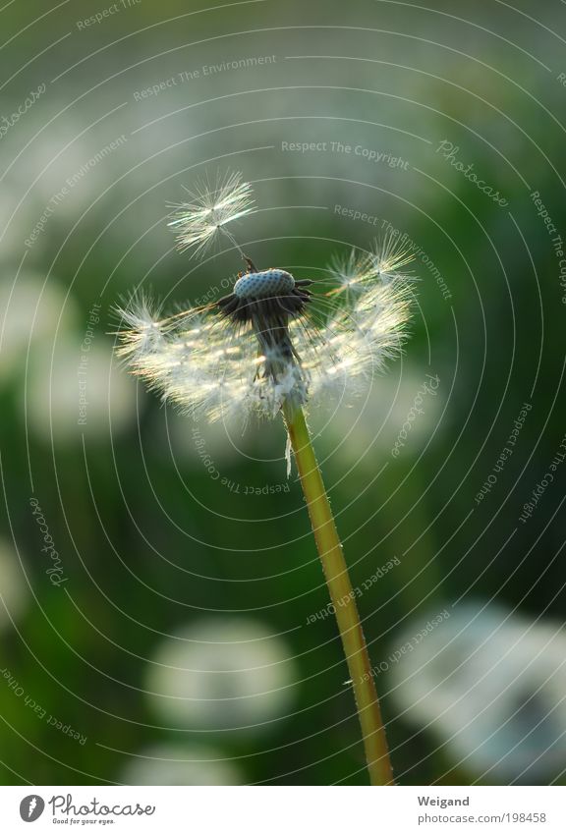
Question: Any idea how wide the white dandelion seed located at (271,338) is, in cm? Round it. Write numbers in words.
Answer: Four centimetres

Question: Give me the range from the camera to the green flower stem located at (342,598). [cm] Round it. Write numbers in words.
Answer: Eighteen centimetres

Question: Compute the depth of the white dandelion seed located at (271,338) in camera coordinates. [cm] Round it. Write numbers in words.
Answer: Nineteen centimetres

Question: distance from the green flower stem located at (342,598) to the white dandelion seed located at (271,338), in cm? Round it. Write numbers in words.
Answer: Four centimetres

